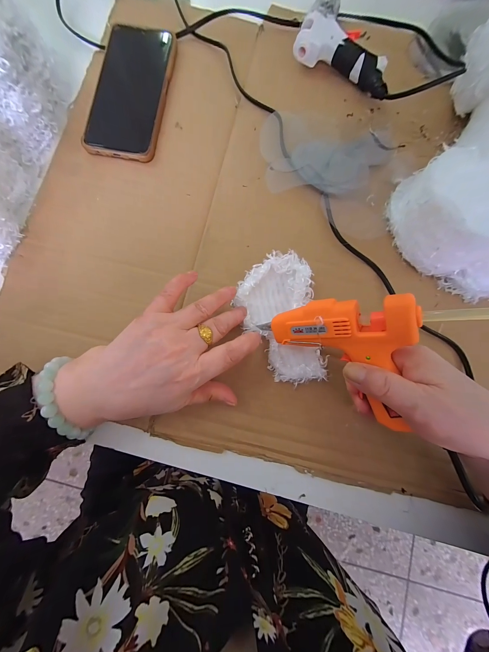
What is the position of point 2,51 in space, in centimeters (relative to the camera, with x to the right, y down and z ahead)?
(-22.6, -25.6, 22.3)

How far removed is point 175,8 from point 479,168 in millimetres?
412

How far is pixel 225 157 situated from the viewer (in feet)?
0.923

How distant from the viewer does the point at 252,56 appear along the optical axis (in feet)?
0.997

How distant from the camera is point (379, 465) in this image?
237 mm

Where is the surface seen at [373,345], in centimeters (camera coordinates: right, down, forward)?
(9.6, 1.5, 17.8)

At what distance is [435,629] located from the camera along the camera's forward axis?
2.989ft

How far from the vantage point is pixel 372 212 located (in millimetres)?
269

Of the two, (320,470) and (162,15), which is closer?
(320,470)

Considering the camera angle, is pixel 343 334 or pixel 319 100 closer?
pixel 343 334

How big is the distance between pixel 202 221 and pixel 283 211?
0.092 m

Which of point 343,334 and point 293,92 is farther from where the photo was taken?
point 293,92

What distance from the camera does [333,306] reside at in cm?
18.6

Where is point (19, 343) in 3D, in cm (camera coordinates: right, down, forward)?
(-23.6, 1.8, 24.9)

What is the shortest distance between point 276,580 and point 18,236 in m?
0.415

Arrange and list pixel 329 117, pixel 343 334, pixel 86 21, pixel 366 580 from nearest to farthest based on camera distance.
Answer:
1. pixel 343 334
2. pixel 329 117
3. pixel 86 21
4. pixel 366 580

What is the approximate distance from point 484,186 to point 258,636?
1.326 ft

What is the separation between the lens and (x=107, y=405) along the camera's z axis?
0.612 feet

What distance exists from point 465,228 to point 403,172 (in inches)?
4.55

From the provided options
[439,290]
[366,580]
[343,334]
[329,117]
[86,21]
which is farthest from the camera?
[366,580]

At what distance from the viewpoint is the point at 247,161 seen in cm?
27.8

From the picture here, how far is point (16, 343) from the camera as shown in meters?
0.249

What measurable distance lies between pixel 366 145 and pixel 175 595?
450 millimetres
